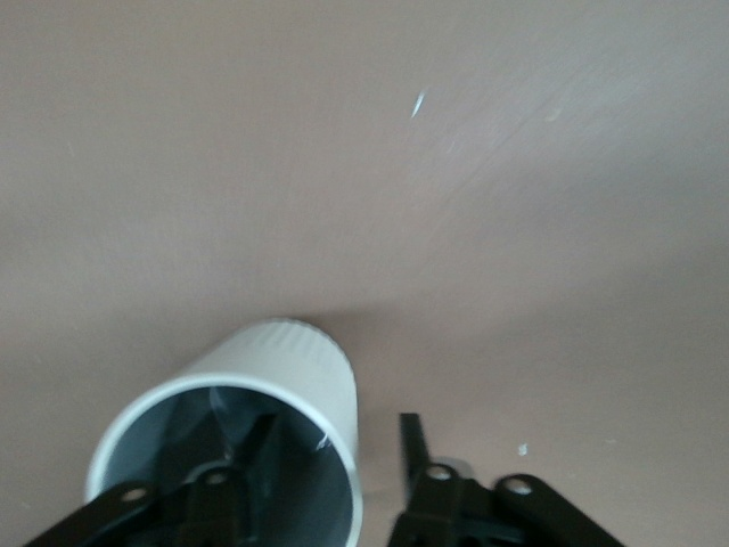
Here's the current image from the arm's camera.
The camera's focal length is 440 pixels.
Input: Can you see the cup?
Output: Yes.
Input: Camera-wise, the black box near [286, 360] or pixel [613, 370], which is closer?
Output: No black box in view, so I can't say.
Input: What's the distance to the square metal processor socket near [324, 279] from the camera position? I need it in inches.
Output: This image doesn't seem to have a square metal processor socket in it.
